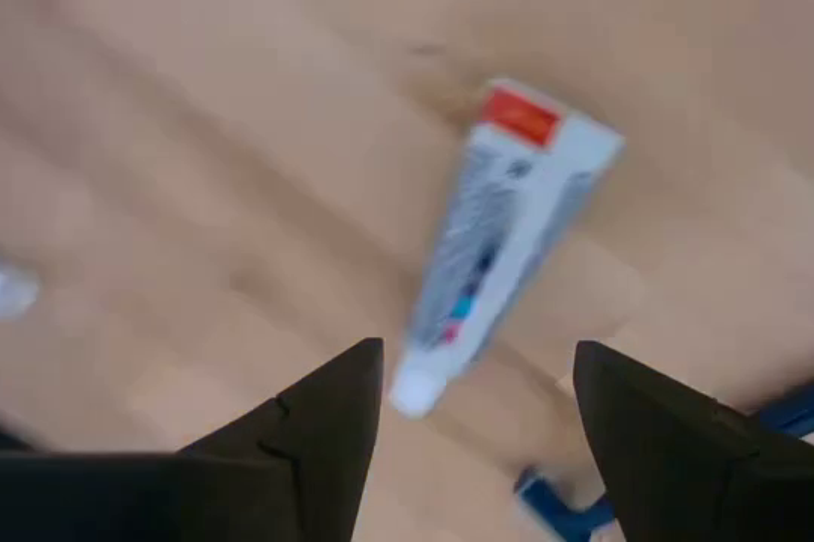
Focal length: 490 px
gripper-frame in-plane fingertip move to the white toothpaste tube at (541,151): Right by 1.5 cm / up by 4.1 cm
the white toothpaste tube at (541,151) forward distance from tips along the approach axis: 3.2 cm
